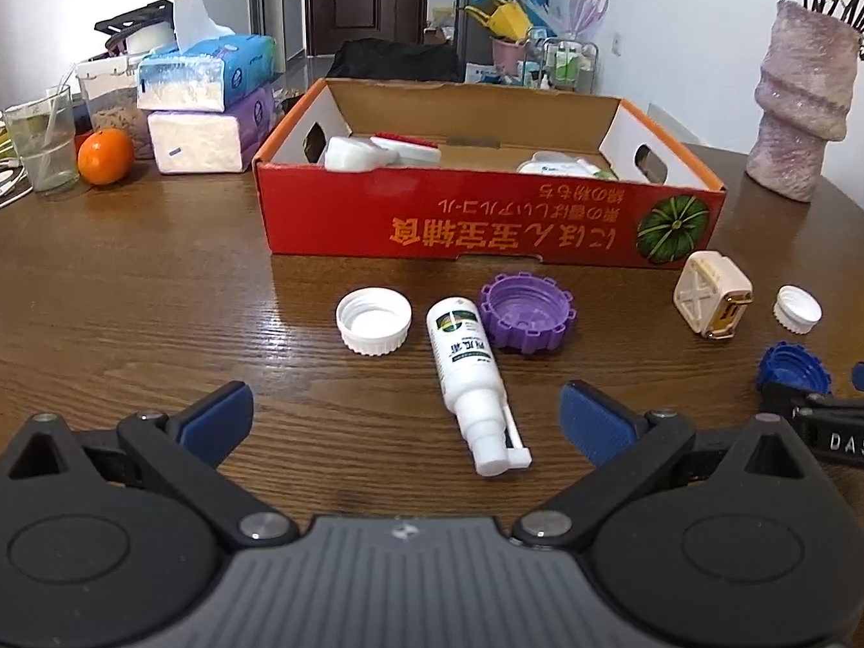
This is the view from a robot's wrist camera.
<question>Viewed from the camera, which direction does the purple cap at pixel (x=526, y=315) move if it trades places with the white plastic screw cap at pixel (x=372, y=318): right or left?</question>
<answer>left</answer>
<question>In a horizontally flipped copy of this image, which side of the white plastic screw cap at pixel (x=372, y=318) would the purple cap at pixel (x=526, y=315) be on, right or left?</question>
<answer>left</answer>
